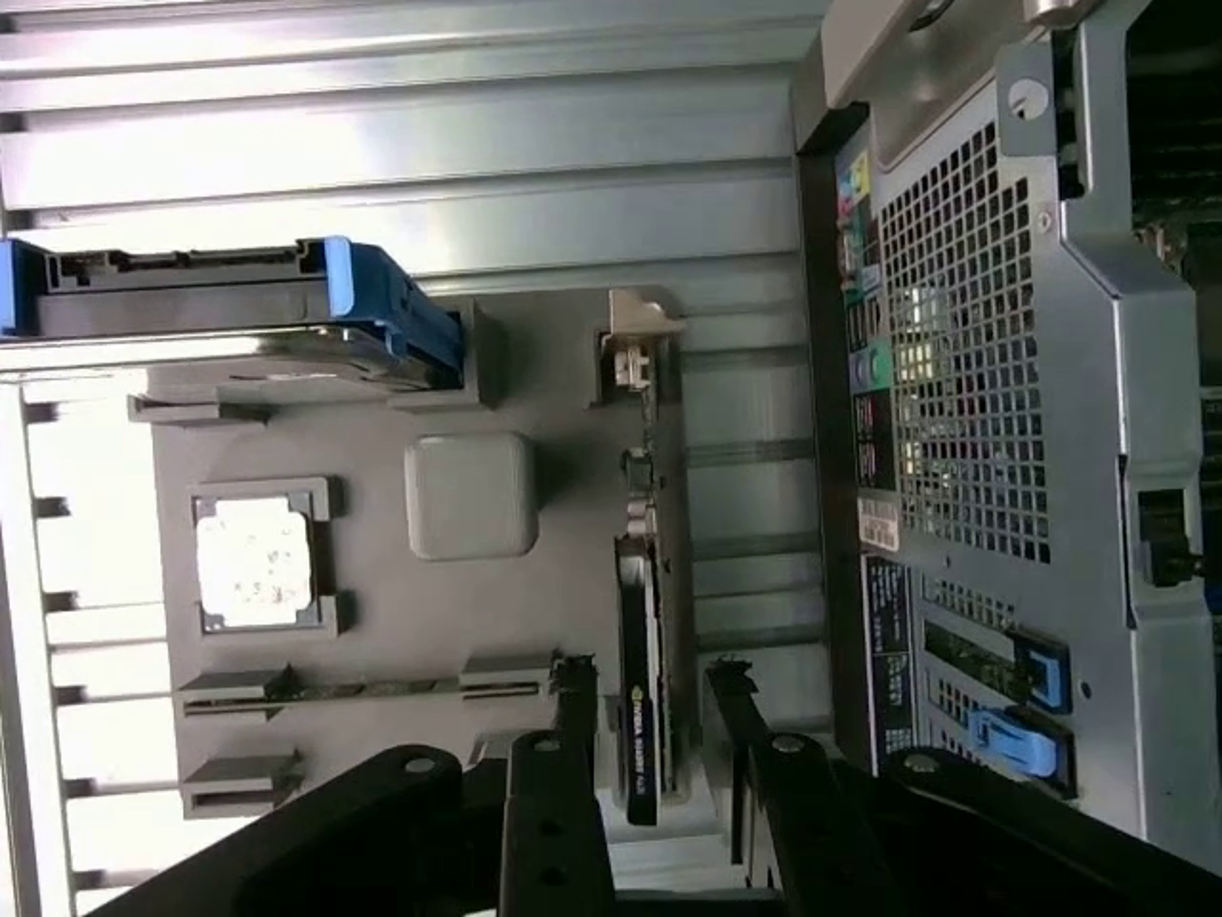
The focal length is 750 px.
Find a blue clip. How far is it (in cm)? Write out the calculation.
Position in the image: (999, 734)
Edges: (968, 720), (1056, 766)
Apparent size = sqrt((1056 - 968)^2 + (766 - 720)^2) = 99 px
Actual size: about 2.4 cm
Depth = focal length * actual size / apparent size = 750 * 2.4 / 99 = 18.2 cm
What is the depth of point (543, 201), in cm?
31.3
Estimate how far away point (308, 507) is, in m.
0.295
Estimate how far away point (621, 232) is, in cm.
31.3
